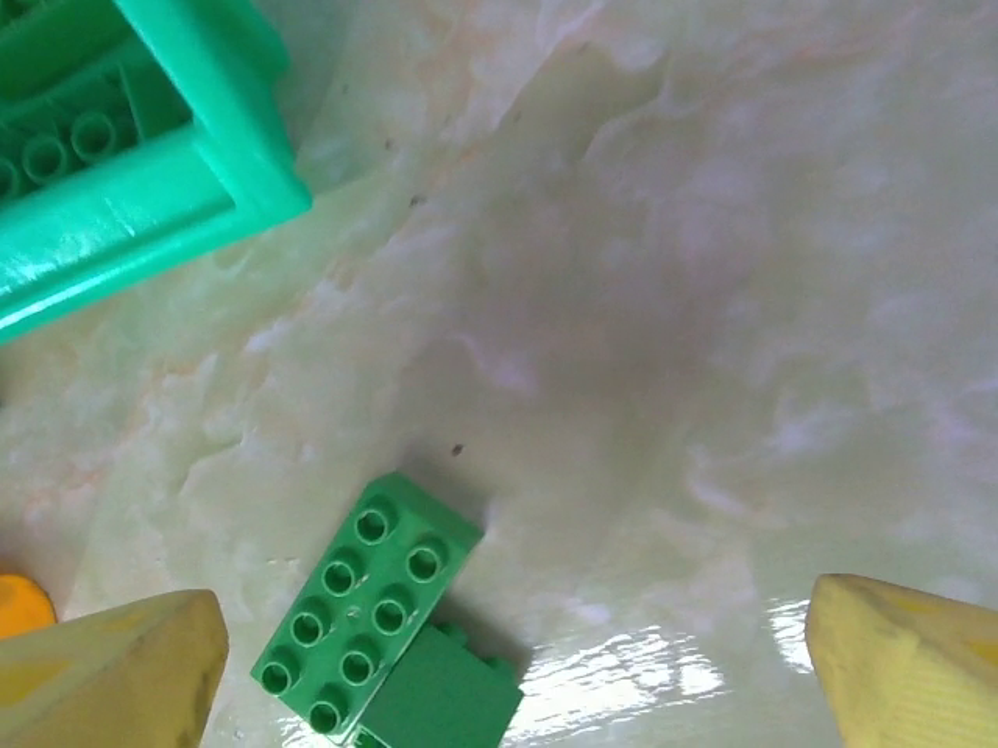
Does a push to the right in the image carry the small orange block near (25, 606) away from or toward the green brick near (376, 585)?
A) toward B) away from
A

Would the small orange block near (25, 606) sit on the right once the photo is rotated through 180 degrees?
A) no B) yes
B

Assuming grippers parked at each side edge of the image and the closer one picks things up, will the right gripper pick up the green rectangular bin near (147, 156)?
A) yes B) no
B

